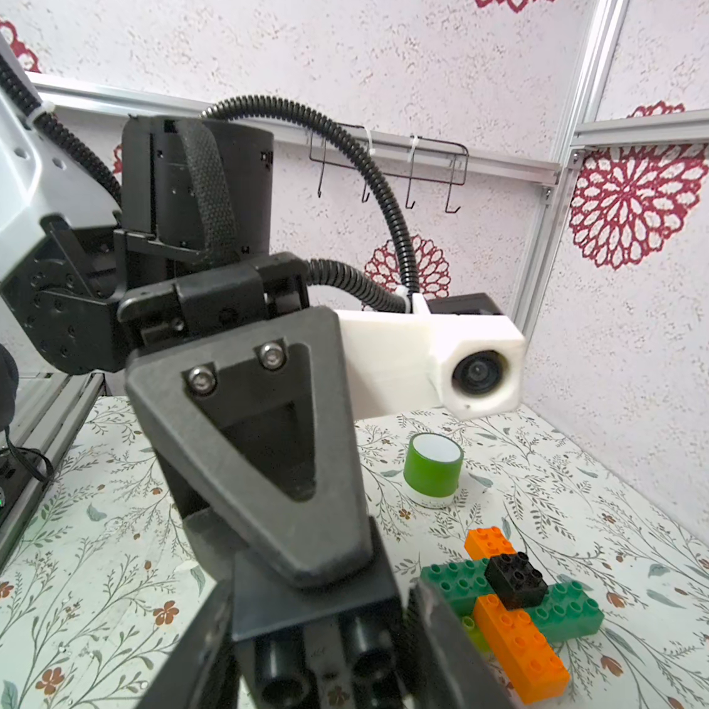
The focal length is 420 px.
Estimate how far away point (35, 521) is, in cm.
39.9
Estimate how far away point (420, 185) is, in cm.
66.2
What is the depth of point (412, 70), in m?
0.615
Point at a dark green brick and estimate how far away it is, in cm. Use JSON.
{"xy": [567, 617], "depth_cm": 32.4}
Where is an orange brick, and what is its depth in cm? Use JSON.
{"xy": [533, 667], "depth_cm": 28.5}
